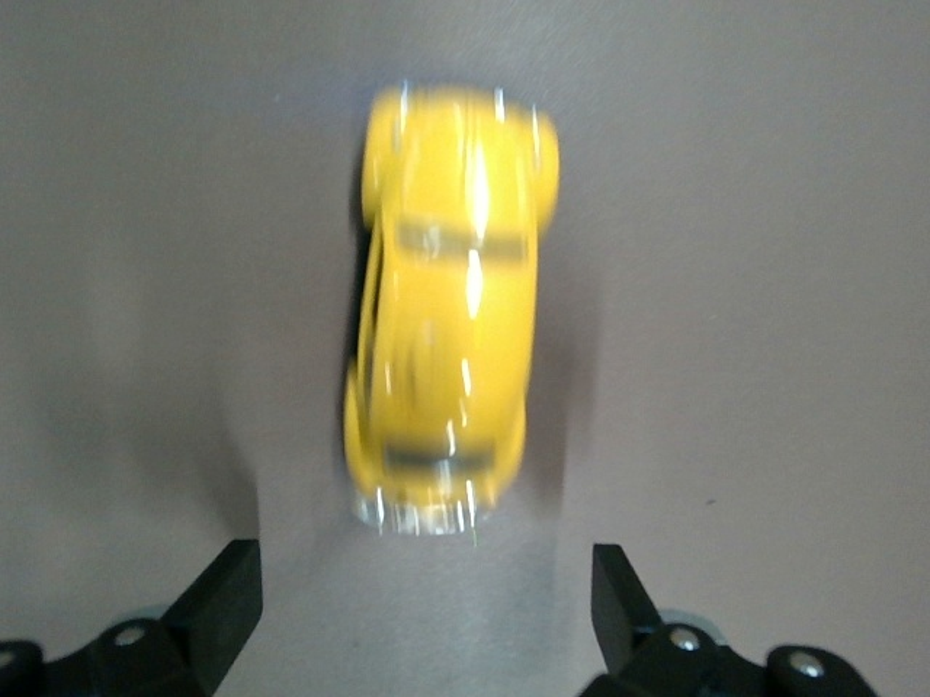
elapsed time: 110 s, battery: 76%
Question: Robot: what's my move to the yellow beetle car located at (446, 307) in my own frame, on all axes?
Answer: The yellow beetle car located at (446, 307) is 0.6 cm to the right, 7.3 cm up and 3.1 cm back.

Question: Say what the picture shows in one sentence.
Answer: A yellow toy car sits on a plain grey surface, with two black gripper fingers at the bottom of the view.

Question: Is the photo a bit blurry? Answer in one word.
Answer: Yes

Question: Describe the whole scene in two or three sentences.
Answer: A shiny yellow toy car with rounded fenders is seen from above on a plain grey surface. Two black gripper fingers with metal screws reach in from the bottom corners. Soft shadows fall on the surface around the car.

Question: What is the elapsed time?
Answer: The elapsed time is 110 s.

